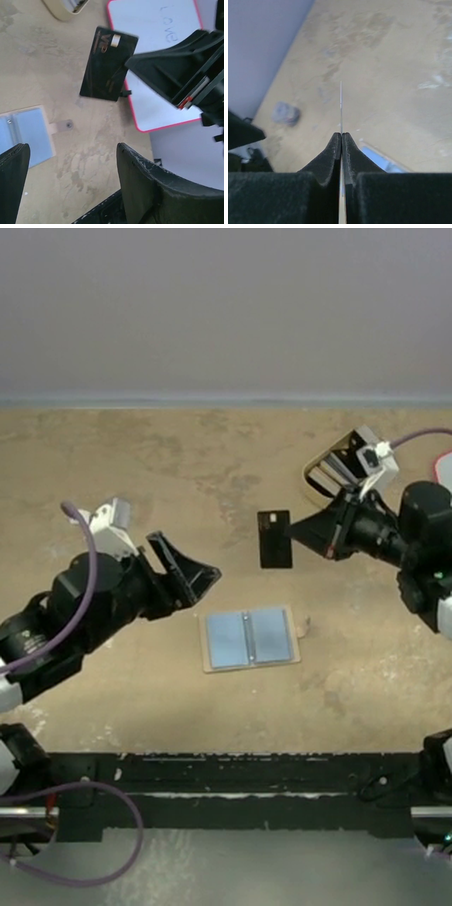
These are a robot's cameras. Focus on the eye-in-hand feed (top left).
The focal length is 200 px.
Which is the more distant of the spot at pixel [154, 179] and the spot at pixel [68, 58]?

spot at pixel [68, 58]

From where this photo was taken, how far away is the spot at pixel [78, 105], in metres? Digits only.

0.46

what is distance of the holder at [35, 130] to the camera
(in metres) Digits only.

0.35

